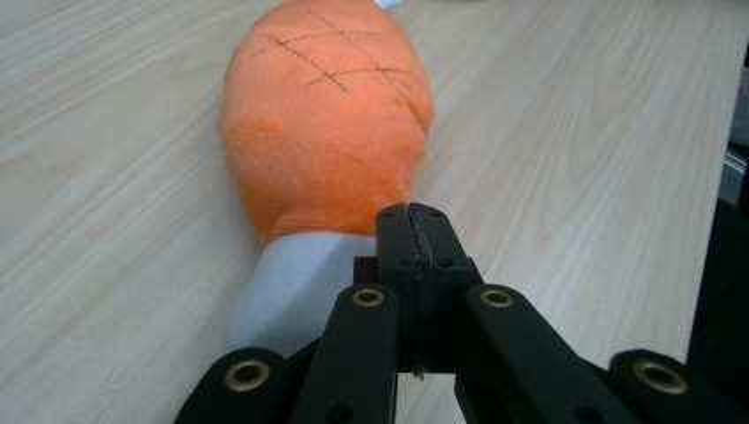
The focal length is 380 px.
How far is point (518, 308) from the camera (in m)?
0.068
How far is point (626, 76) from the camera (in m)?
0.229
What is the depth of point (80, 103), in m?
0.163
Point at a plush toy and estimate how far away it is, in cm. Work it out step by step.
Pixel: (325, 115)
Edges: (232, 177), (414, 177)
Span in the image = 414 - 232 = 182 px
True span ≈ 5.8 cm
Distance from the camera = focal length * true span / span in the image = 380 * 5.8 / 182 = 12.1 cm
